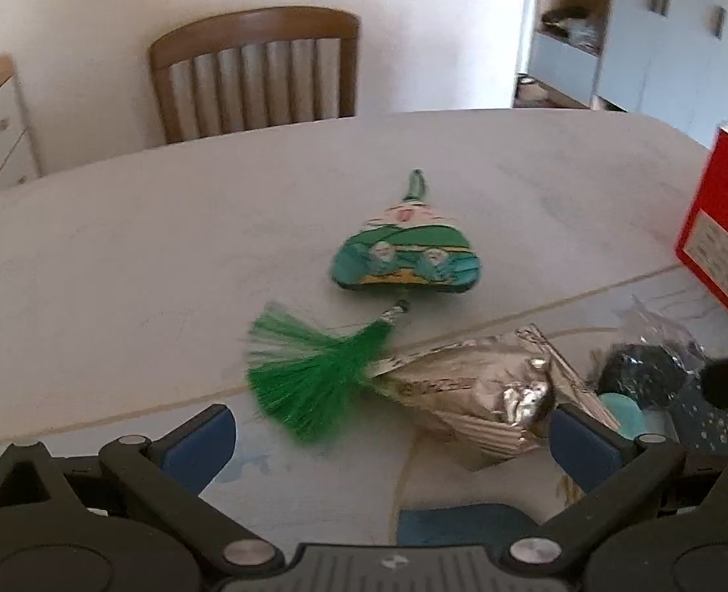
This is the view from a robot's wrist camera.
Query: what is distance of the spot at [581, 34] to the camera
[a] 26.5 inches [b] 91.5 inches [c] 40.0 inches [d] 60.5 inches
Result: b
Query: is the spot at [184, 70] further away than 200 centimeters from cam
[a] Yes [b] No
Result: b
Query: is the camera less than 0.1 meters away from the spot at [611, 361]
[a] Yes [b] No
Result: b
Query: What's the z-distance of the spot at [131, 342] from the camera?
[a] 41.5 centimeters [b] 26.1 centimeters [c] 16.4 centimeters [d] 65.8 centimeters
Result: b
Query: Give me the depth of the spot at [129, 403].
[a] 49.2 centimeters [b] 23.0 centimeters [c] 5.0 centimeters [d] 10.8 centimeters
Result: b
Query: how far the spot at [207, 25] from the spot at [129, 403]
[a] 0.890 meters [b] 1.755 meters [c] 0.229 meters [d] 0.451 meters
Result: a
